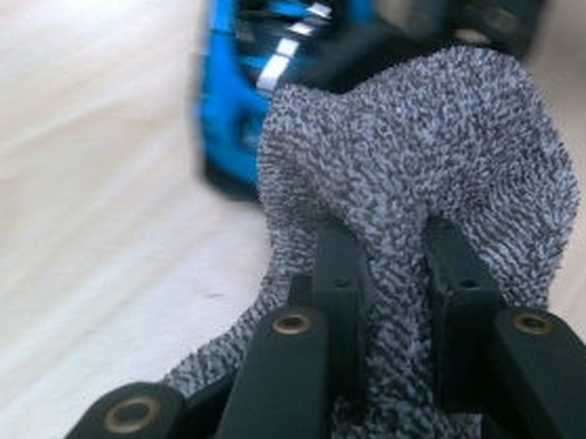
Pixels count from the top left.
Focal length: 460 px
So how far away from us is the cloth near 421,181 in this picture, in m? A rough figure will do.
Estimated at 0.09m.
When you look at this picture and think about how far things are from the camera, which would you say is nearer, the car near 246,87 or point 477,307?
Looks like point 477,307.
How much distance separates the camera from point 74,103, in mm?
Approximately 186mm.
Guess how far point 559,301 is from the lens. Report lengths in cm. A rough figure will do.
It's 16cm away.
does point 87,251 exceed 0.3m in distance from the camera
No
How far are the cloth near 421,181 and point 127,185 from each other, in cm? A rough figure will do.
Looks like 12cm.
